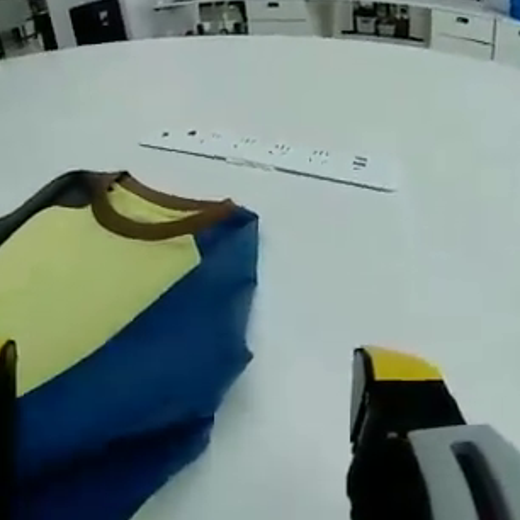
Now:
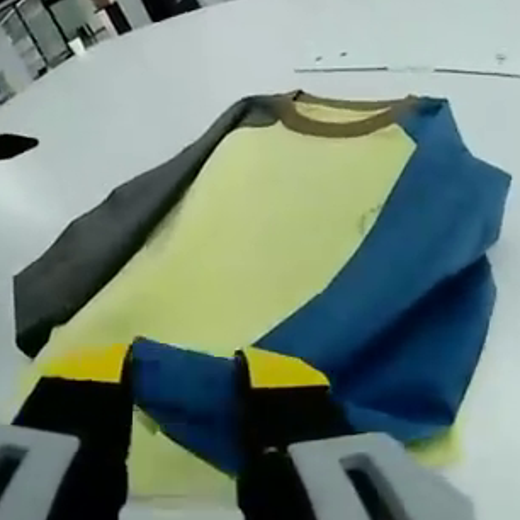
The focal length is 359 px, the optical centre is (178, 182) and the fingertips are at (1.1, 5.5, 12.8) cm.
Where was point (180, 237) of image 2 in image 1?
out of view
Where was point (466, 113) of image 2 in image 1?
[282, 225]
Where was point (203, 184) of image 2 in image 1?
out of view
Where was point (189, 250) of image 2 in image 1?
out of view
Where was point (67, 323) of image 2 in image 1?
out of view
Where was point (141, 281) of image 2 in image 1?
out of view
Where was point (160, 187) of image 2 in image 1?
out of view
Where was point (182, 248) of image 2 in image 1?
out of view
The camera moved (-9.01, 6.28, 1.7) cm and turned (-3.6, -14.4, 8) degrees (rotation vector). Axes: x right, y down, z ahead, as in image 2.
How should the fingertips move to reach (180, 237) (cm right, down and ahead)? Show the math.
In image 1: out of view, so can't triangulate
Depth ≈ 23.3 cm
Right of the camera = (x − centre x) × depth ÷ focal length = (180 − 178) × 23.3 ÷ 359 = 0.1 cm
Down from the camera = (y − centre y) × depth ÷ focal length = (237 − 182) × 23.3 ÷ 359 = 3.6 cm
Offset = (right, down, depth) − fingertips = (0.1, 3.6, 23.3) − (1.1, 5.5, 12.8) = (-1.0, -1.9, 10.5) cm
If I closed now, would that point be between the fingertips? no
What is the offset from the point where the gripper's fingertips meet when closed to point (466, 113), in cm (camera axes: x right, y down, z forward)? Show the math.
In image 1: (282, 225)
Lens distortion: too large to triangulate
Depth ≈ 22.1 cm
Right of the camera ≈ 23.6 cm
Down from the camera ≈ -5.7 cm
Offset = (right, down, depth) − fingertips = (23.6, -5.7, 22.1) − (1.1, 5.5, 12.8) = (22.5, -11.2, 9.3) cm
If I closed now, would that point be between the fingertips? no
